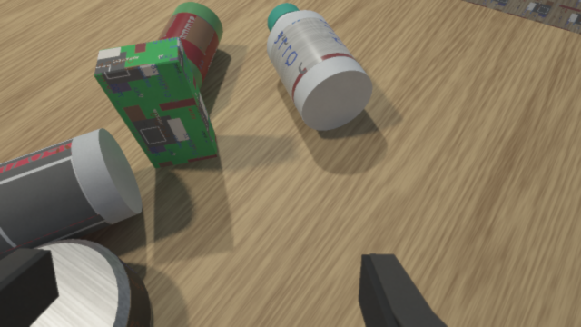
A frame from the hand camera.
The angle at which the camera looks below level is 54 degrees.
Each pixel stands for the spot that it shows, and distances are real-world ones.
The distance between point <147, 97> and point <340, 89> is 0.120 m.
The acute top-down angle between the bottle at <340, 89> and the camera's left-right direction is 69 degrees.
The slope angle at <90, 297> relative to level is 0 degrees.
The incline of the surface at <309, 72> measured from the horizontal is 35 degrees.
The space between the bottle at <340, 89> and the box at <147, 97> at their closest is 0.059 m.
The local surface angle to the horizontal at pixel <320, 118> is 90 degrees.
